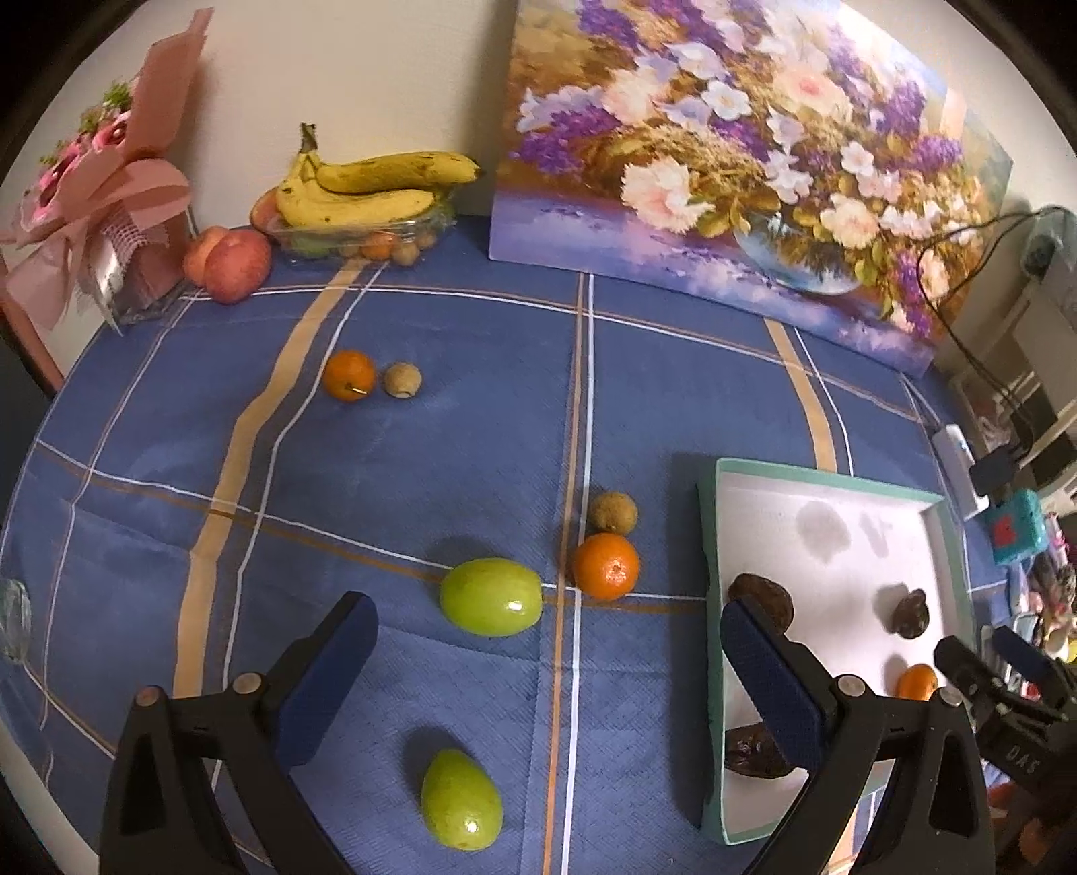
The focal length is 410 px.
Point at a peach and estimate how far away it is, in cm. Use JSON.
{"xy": [227, 264], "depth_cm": 26.6}
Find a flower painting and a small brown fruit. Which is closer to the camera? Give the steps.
Flower painting: pixel (742, 154), depth ≈ 25.3 cm
Small brown fruit: pixel (614, 513), depth ≈ 22.5 cm
Compare the depths: 22.5 < 25.3
Closer: small brown fruit
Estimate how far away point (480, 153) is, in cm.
33.9
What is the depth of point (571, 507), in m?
0.24
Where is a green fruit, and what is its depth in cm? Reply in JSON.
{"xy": [491, 597], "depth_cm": 18.3}
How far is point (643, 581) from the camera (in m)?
0.23
